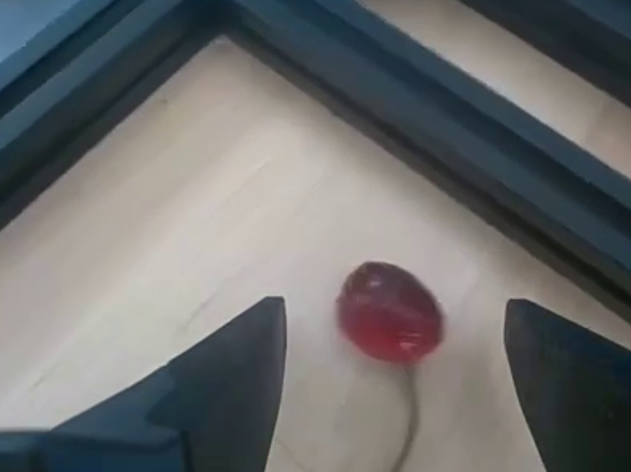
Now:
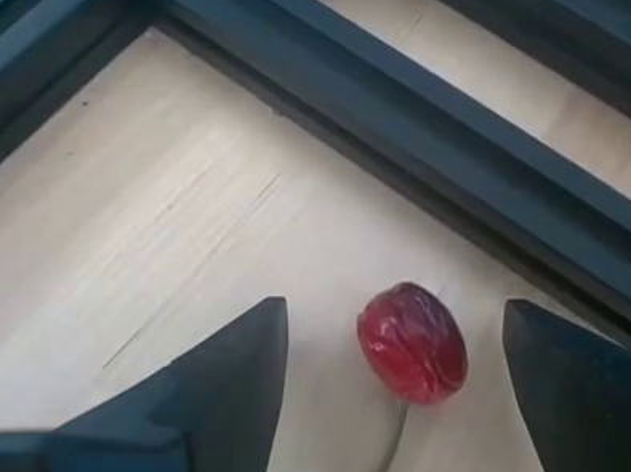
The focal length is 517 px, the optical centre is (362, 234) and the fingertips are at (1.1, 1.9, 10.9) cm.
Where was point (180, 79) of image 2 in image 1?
[246, 80]
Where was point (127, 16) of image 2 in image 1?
[199, 26]
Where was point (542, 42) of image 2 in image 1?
[580, 55]
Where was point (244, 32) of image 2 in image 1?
[308, 40]
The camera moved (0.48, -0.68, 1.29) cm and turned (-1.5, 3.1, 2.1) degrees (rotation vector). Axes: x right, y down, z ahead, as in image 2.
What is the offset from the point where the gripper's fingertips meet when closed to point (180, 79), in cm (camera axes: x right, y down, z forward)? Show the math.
Match in image 1: (246, 80)
Lens distortion: small
Corrected for the turn = (246, 80) rotated by (1.5, -3.1, -2.1) degrees = (209, 68)
Parallax in x = 209 - 180 = 29 px
Pixels from centre = 209 - 362 = -153 px
Depth = (focal length * move right - pixels from centre * move ahead) / parallax = (517 * 0.48 - (-153) * 1.29) / 29 = (248.16 - (-197.37)) / 29 = 445.53 / 29 = 15.4 cm
Right of the camera = (x - centre x) * depth / focal length = (180 - 362) * 15.4 / 517 = -5.4 cm
Down from the camera = (y - centre y) * depth / focal length = (79 - 234) * 15.4 / 517 = -4.6 cm
Offset = (right, down, depth) - fingertips = (-5.4, -4.6, 15.4) - (1.1, 1.9, 10.9) = (-6.5, -6.5, 4.5) cm
Between the fingers? no
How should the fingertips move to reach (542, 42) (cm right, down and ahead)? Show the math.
Match in image 1: (580, 55)
Lens distortion: small
Corrected for the turn = (580, 55) rotated by (1.5, -3.1, -2.1) degrees = (543, 36)
Parallax in y = 36 - 42 = -6 px, too small to triangulate
Depth ~ 15.0 cm
Right of the camera = (x - centre x) * depth / focal length = (542 - 362) * 15.0 / 517 = 5.2 cm
Down from the camera = (y - centre y) * depth / focal length = (42 - 234) * 15.0 / 517 = -5.6 cm
Offset = (right, down, depth) - fingertips = (5.2, -5.6, 15.0) - (1.1, 1.9, 10.9) = (4.1, -7.5, 4.1) cm
Between the fingers? no
